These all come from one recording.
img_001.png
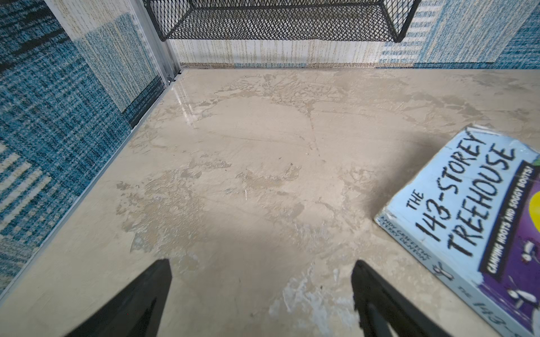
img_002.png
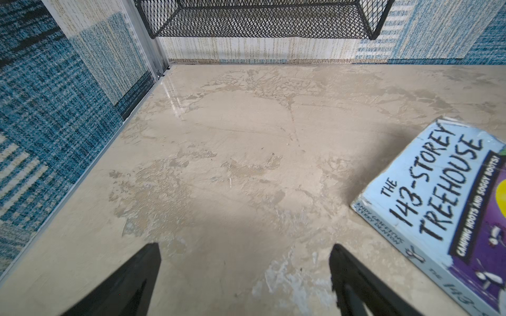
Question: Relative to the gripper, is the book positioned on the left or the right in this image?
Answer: right

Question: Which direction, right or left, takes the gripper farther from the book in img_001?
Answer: left

